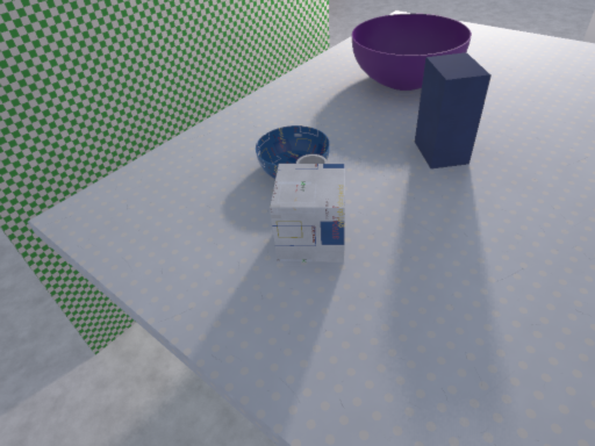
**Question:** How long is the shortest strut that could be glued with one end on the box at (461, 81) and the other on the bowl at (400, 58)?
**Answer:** ~12.0 centimeters

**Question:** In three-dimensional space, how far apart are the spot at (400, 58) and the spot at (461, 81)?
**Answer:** ~22.1 centimeters

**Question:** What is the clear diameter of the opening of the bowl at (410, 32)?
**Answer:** ~22.9 centimeters

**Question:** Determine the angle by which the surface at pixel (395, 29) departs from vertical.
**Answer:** ~15 degrees

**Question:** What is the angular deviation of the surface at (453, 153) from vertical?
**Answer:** ~0 degrees

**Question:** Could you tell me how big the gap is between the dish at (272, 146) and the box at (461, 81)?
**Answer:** ~15.7 centimeters

